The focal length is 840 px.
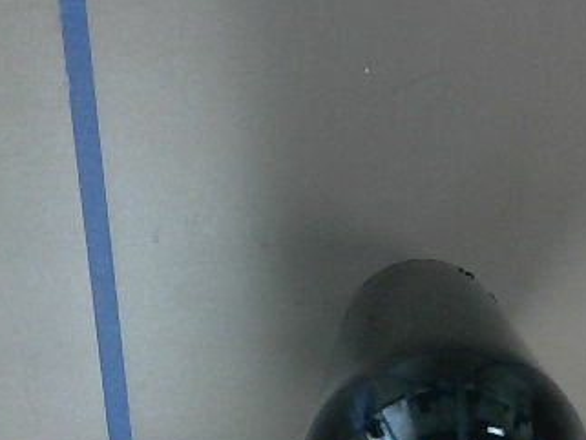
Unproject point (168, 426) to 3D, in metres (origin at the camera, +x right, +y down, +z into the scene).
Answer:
(-0.054, 0.091, 0.374)

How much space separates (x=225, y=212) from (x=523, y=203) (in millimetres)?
123

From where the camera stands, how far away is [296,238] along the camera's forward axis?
0.354 metres

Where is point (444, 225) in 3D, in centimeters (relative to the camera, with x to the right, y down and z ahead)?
(6.3, 0.2, 34.8)

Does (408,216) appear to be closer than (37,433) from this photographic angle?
Yes

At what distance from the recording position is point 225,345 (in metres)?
0.365

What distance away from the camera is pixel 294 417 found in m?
0.370

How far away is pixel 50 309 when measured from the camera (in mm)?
368

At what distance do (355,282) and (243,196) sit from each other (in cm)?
5.8

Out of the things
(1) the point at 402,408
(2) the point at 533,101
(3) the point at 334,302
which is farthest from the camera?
(3) the point at 334,302

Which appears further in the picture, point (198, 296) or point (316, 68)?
point (198, 296)

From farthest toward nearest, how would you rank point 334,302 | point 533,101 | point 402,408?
point 334,302
point 533,101
point 402,408

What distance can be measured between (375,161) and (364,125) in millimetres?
15

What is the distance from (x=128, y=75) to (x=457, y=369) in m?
0.207

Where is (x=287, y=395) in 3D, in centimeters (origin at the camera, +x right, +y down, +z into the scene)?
(-0.3, 7.7, 36.8)

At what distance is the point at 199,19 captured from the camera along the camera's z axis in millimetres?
340

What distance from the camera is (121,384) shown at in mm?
372

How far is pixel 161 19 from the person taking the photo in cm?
34.1

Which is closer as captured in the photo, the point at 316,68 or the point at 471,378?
the point at 471,378

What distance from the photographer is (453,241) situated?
349 mm

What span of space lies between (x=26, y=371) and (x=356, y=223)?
0.509 feet

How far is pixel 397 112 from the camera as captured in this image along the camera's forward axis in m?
0.341
